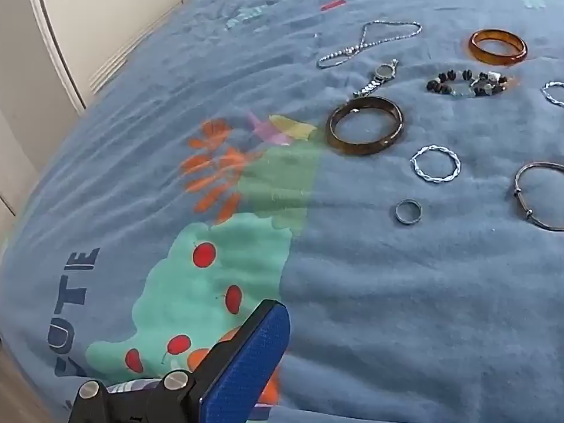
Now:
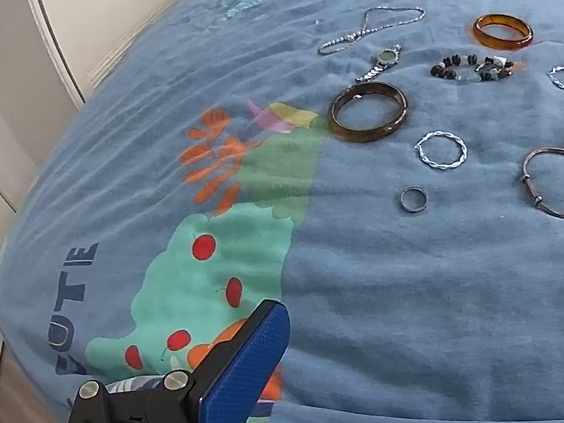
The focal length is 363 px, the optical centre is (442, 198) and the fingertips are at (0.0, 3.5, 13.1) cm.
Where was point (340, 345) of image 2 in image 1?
[338, 352]
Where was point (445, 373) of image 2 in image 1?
[439, 380]
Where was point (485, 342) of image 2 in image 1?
[477, 350]
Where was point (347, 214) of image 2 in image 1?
[346, 225]
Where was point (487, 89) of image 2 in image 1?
[482, 105]
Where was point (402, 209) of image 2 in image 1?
[397, 221]
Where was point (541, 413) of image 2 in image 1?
[531, 419]
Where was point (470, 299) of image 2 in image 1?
[463, 309]
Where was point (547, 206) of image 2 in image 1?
[537, 219]
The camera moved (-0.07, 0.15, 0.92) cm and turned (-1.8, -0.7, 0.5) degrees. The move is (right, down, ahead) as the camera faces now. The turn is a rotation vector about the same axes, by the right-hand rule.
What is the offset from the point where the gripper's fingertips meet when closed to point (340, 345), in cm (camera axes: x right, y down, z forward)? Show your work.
Match in image 1: (338, 352)
Lens distortion: too large to triangulate
Estimated depth ≈ 20.4 cm
Right of the camera ≈ -6.2 cm
Down from the camera ≈ 9.0 cm
From the fingertips = (right, down, depth) - fingertips = (-6.2, 9.0, 20.4) - (0.0, 3.5, 13.1) = (-6.2, 5.5, 7.3) cm
Between the fingers? no
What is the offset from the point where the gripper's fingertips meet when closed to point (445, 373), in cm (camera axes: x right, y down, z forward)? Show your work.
Match in image 1: (439, 380)
Lens distortion: too large to triangulate
Estimated depth ≈ 19.4 cm
Right of the camera ≈ 0.2 cm
Down from the camera ≈ 10.2 cm
From the fingertips = (right, down, depth) - fingertips = (0.2, 10.2, 19.4) - (0.0, 3.5, 13.1) = (0.2, 6.7, 6.3) cm
Between the fingers? no
